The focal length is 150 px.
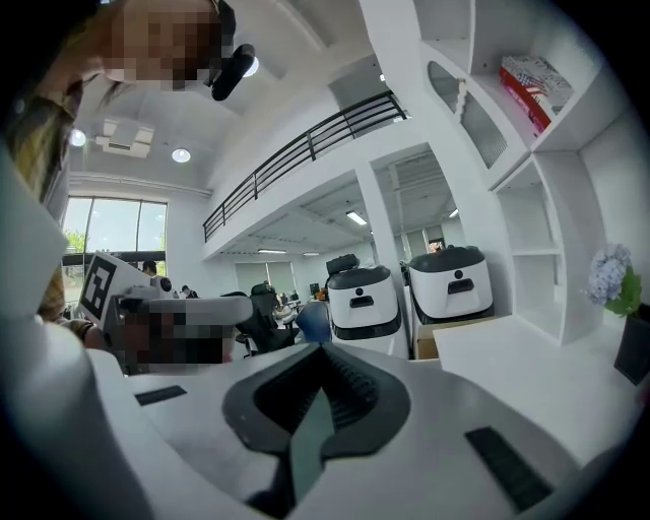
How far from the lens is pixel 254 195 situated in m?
3.054

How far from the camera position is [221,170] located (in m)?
3.896

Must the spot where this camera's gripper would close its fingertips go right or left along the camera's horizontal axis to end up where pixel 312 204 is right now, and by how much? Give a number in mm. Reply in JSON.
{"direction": "left", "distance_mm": 260}

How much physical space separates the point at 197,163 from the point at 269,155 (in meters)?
3.562

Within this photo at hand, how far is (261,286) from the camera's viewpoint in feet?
7.757

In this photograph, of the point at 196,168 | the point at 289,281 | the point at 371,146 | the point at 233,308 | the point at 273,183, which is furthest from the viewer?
the point at 289,281

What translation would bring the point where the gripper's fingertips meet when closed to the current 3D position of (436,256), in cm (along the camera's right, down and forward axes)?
(70.5, -10.1, 73.2)

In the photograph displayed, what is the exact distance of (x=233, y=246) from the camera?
177.32 inches

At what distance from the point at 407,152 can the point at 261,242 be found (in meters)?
4.255

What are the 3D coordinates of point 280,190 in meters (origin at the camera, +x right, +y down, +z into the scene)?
(-0.758, -1.263, 2.420)

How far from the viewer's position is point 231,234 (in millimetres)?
3260

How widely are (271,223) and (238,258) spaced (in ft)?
9.434

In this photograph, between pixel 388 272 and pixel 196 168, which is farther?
pixel 196 168

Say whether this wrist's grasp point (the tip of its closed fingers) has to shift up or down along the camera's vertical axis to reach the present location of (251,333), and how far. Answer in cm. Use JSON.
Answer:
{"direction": "down", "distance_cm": 62.1}

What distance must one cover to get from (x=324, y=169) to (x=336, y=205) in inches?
52.08

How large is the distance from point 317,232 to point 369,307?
404.1 cm

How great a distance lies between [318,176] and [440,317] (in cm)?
220.8

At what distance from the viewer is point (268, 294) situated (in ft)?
7.641

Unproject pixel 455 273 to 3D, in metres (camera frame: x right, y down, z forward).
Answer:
(0.770, 0.057, 0.743)

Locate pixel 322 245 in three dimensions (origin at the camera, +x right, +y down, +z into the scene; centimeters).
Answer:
(-10.9, -79.1, 641.4)

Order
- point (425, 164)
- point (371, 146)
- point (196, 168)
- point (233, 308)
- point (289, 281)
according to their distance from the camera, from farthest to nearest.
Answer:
point (289, 281) > point (196, 168) > point (425, 164) > point (371, 146) > point (233, 308)

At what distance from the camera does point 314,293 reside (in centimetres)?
688.5

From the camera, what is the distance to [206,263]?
4.367 meters

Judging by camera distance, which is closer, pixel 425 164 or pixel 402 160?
pixel 402 160

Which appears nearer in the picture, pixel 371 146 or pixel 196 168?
pixel 371 146

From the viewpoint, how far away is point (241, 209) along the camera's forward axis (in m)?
3.288

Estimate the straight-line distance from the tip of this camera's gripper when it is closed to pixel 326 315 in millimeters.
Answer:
1481
